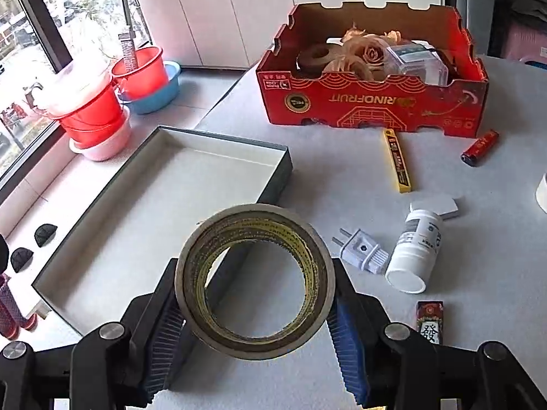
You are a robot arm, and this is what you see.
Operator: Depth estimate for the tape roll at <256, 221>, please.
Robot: Maybe 106 mm.
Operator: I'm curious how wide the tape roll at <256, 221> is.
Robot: The tape roll at <256, 221>: about 47 mm.
